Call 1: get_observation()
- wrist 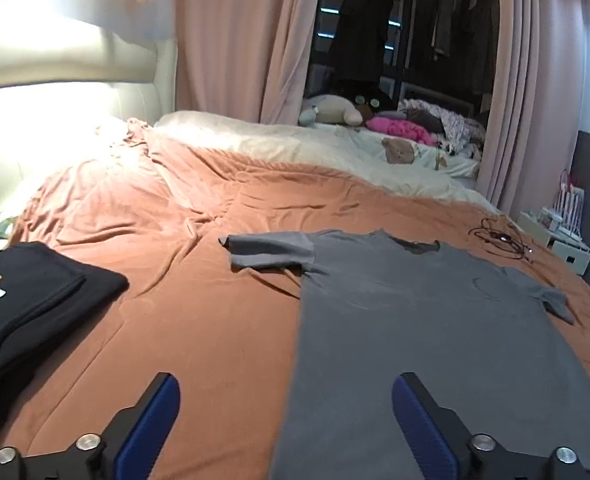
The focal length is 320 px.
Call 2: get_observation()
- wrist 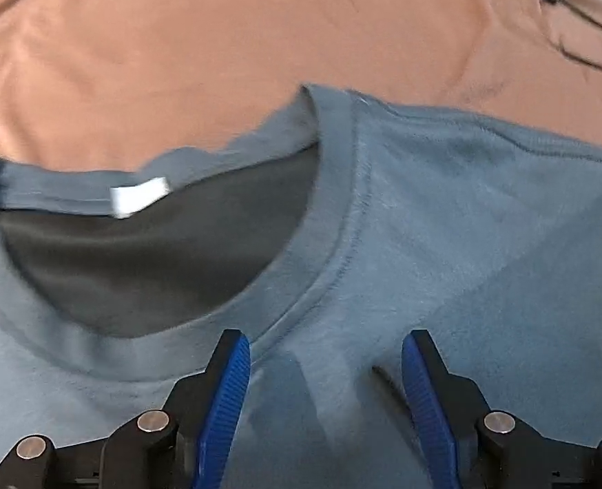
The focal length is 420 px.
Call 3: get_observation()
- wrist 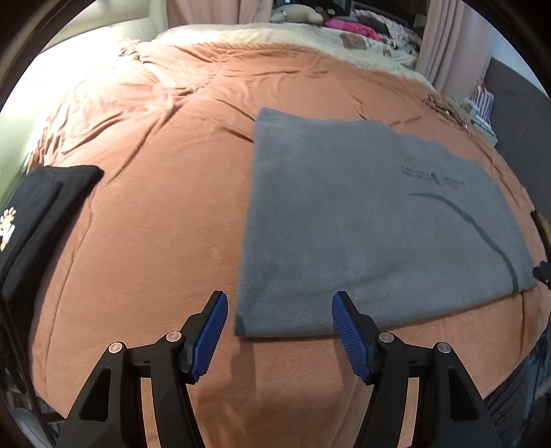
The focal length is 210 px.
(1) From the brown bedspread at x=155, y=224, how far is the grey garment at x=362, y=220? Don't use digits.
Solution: two hundred five millimetres
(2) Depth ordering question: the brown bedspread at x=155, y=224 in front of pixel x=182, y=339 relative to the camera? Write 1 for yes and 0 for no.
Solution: 0
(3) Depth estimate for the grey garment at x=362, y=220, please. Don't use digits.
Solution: one hundred ninety-four millimetres
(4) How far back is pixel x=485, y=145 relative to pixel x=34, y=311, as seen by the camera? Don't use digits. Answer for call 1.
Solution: one thousand two hundred eighty-one millimetres
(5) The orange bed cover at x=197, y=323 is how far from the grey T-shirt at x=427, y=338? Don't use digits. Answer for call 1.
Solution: three hundred twenty-seven millimetres
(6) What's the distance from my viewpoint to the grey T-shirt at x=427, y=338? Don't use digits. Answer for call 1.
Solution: four hundred twenty-eight millimetres
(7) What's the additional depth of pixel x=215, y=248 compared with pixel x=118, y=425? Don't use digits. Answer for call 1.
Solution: five hundred thirty-eight millimetres
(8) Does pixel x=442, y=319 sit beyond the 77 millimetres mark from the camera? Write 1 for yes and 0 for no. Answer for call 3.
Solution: 1
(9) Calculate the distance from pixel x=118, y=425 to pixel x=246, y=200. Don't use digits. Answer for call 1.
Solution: eight hundred forty-six millimetres
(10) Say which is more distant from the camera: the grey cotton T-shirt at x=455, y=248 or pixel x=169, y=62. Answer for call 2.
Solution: pixel x=169, y=62
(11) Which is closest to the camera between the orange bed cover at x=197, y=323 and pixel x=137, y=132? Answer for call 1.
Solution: the orange bed cover at x=197, y=323
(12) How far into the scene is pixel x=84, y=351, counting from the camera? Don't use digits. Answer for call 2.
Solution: one hundred thirty-five millimetres
